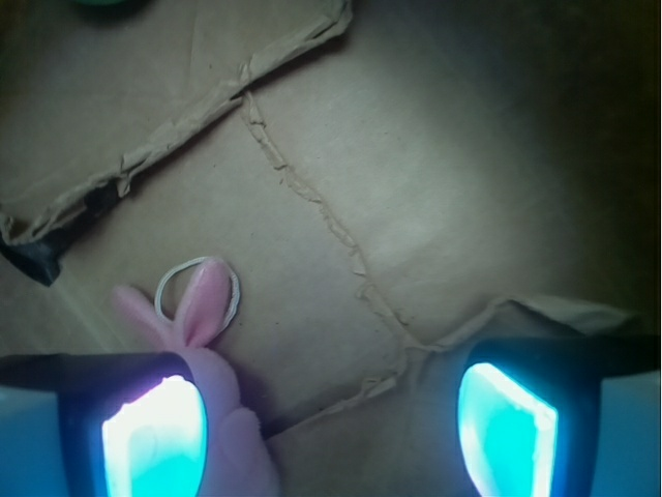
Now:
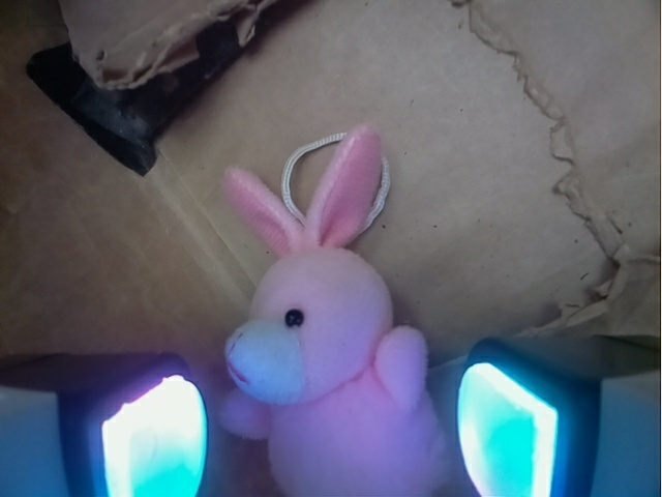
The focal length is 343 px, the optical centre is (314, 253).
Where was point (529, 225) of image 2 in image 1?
[341, 320]
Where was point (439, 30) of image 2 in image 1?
[268, 184]
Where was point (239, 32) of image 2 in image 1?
[118, 188]
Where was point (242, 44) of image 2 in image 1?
[121, 195]
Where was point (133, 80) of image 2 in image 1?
[32, 235]
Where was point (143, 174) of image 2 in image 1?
[48, 285]
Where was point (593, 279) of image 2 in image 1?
[391, 358]
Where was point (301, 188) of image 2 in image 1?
[174, 298]
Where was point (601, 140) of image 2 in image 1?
[387, 259]
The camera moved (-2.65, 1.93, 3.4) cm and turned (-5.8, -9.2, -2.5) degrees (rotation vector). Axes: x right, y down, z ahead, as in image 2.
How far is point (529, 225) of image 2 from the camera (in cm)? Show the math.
Same point in image 1: (341, 320)
Lens distortion: small
With the camera's turn undone = (341, 320) rotated by (5.8, 9.2, 2.5) degrees = (395, 288)
Shift in x = 395 - 529 = -134 px
Pixels from centre = 395 - 314 = 81 px
Depth = (focal length * move right - pixels from centre * move ahead) / shift = (343 * (-2.65) - 81 * 3.4) / (-134) = (-908.95 - 275.4) / (-134) = -1184.35 / (-134) = 8.8 cm
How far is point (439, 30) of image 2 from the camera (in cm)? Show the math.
Same point in image 1: (268, 184)
Lens distortion: too large to triangulate
Depth ≈ 8.0 cm
